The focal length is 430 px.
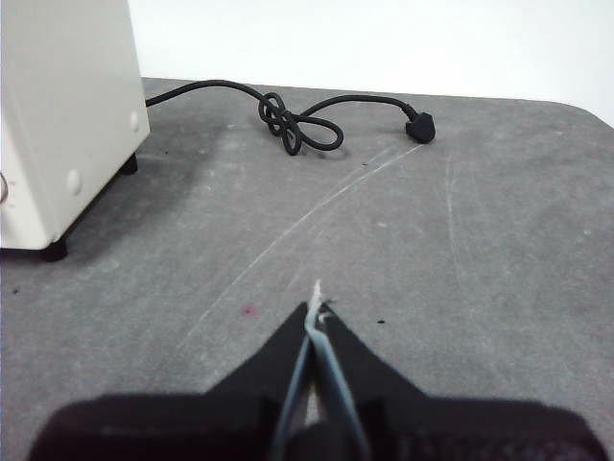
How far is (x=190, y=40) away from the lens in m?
0.68

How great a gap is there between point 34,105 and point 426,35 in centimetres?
56.4

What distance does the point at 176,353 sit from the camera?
25.5 centimetres

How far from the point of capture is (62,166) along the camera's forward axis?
0.953 ft

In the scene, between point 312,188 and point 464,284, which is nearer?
point 464,284

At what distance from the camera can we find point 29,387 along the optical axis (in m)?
0.23

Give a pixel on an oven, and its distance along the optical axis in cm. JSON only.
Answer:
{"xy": [62, 115], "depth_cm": 28.6}

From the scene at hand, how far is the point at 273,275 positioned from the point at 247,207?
9.6cm

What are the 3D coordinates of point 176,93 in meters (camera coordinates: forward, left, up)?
(0.493, 0.157, 0.154)

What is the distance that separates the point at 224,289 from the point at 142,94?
227 mm

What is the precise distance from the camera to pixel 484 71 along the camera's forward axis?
26.69 inches

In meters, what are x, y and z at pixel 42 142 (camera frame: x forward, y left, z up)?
(0.267, 0.167, 0.053)

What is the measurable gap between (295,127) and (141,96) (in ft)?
0.52

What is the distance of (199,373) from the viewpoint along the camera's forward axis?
0.24 m

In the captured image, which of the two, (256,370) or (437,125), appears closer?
(256,370)

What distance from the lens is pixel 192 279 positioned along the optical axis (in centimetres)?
30.9

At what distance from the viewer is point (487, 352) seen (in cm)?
26.7

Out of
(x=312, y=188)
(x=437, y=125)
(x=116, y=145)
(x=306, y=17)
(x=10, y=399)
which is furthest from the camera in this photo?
(x=306, y=17)
